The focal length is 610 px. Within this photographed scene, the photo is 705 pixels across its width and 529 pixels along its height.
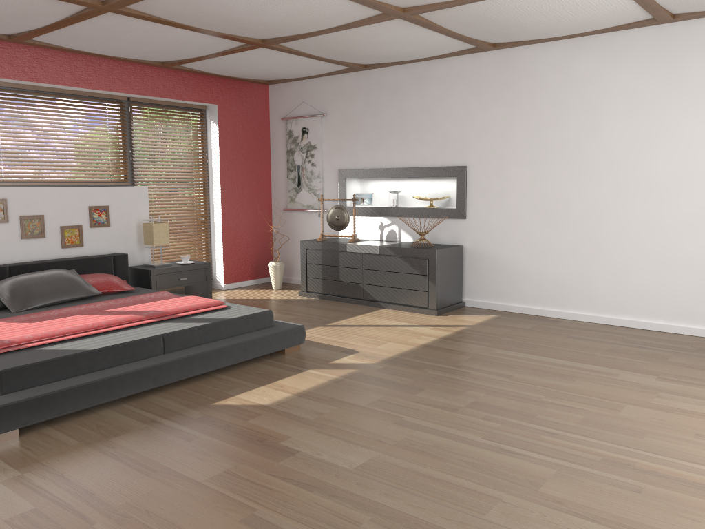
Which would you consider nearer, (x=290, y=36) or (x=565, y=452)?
(x=565, y=452)

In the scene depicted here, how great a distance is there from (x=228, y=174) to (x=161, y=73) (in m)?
1.31

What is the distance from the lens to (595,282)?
5.23m

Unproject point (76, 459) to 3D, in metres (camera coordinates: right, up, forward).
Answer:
(-1.22, -0.86, 2.71)

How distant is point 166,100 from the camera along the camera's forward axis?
6.44 metres

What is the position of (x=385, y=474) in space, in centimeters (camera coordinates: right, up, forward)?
(14, -87, 254)

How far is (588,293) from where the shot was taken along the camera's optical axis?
5.28m

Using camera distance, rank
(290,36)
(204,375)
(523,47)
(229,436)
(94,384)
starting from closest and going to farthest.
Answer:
(229,436) < (94,384) < (204,375) < (290,36) < (523,47)

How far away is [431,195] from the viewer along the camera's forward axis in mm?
6449

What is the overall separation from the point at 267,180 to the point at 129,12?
11.5 feet

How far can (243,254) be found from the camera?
730cm

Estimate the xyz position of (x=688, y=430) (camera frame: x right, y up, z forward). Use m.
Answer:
(1.63, -0.80, 2.97)

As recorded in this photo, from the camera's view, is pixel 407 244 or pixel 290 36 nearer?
pixel 290 36

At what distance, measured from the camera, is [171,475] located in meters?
2.54

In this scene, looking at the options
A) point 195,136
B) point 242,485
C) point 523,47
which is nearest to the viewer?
point 242,485

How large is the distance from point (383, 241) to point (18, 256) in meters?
3.40

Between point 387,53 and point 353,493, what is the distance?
3965mm

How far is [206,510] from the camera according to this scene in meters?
2.27

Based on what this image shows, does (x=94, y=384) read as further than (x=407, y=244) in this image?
No

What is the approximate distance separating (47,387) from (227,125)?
446 centimetres

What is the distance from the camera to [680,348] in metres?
4.44

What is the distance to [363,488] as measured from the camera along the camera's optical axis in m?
2.43

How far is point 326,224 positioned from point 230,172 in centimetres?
127
